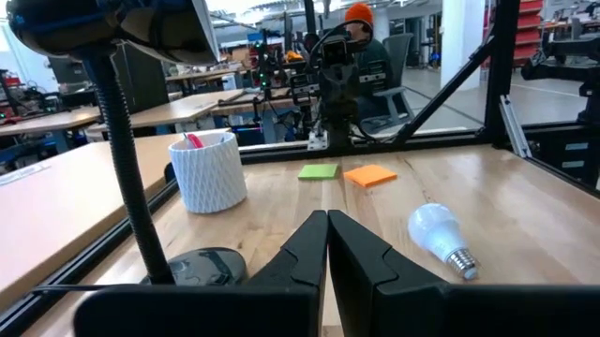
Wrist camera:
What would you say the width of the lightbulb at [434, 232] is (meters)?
0.043 meters
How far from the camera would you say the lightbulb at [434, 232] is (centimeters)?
34.3 centimeters
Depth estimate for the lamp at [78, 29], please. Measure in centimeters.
23.3 centimeters
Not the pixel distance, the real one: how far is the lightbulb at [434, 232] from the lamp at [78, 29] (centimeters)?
38.7 centimeters
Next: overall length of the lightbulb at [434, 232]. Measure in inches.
3.0 inches
